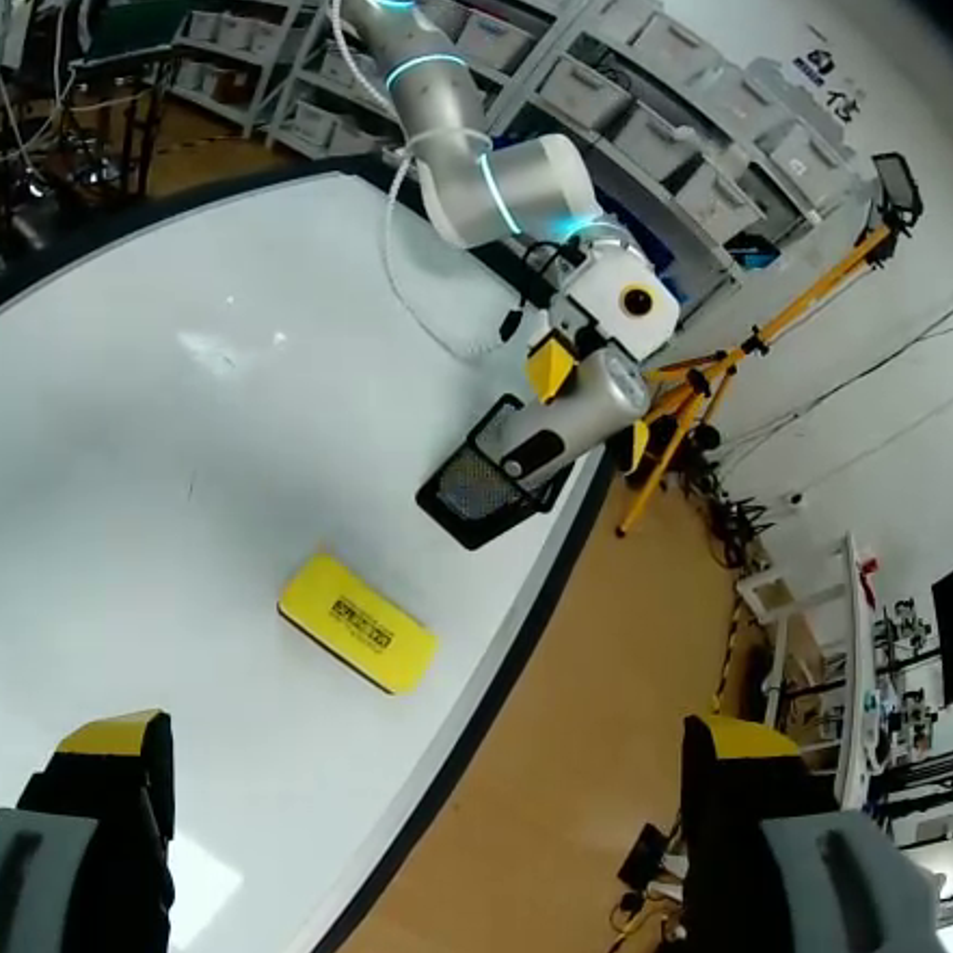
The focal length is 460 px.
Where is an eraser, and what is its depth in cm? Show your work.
Position in the image: (357, 623)
Edges: (292, 575), (425, 675)
Size in the image = sqrt((425 - 292)^2 + (675 - 575)^2) = 166 px
Physical size: about 11.3 cm
Distance = focal length * physical size / size in the image = 460 * 11.3 / 166 = 31.3 cm
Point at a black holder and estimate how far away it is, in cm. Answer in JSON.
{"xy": [485, 482], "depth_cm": 32.9}
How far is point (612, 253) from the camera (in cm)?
27.4
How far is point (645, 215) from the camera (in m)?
1.560
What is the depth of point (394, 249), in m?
0.527
